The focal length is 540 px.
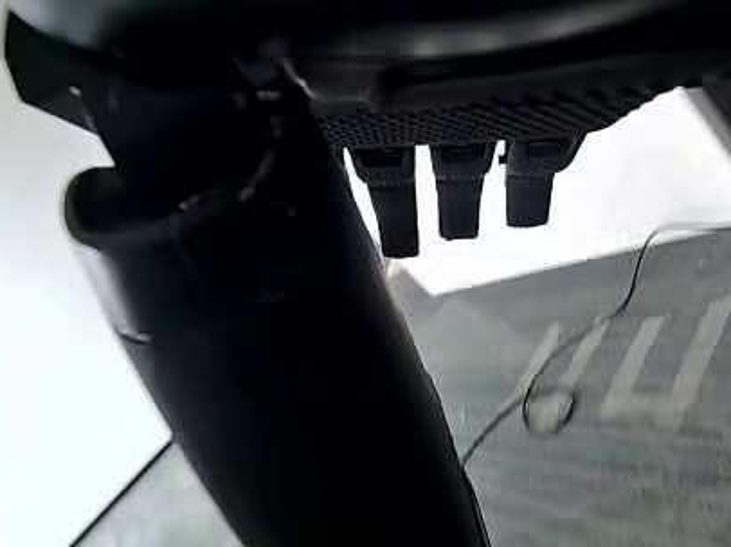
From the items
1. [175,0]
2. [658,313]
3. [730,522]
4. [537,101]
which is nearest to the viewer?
[175,0]

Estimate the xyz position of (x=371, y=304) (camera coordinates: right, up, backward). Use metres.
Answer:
(0.001, -0.004, -0.062)

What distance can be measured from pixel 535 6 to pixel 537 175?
0.308ft

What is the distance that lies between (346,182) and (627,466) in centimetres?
87.9

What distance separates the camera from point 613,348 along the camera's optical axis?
1.009 metres

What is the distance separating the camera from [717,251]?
0.990 metres

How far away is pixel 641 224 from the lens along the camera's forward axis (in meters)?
1.178

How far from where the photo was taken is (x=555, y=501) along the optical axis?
843 millimetres

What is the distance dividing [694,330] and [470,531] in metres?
0.967

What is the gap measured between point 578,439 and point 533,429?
0.388 feet

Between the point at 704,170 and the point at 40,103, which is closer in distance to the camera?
the point at 40,103

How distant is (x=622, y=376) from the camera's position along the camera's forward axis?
0.934m

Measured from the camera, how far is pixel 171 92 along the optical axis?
0.183ft

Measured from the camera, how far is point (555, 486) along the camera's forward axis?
2.836 feet

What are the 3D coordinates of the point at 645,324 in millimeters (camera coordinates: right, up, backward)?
(519, -96, -986)

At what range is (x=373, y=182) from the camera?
0.135 m

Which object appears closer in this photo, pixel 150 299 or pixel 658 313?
pixel 150 299

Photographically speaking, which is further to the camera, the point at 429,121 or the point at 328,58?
the point at 429,121

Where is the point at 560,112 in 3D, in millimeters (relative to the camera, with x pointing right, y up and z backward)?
(27, 22, -73)

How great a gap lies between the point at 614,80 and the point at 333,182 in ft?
0.109

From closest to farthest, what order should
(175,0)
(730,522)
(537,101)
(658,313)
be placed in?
(175,0) < (537,101) < (730,522) < (658,313)

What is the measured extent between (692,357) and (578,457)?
0.242 m

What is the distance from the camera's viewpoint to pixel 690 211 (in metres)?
1.083
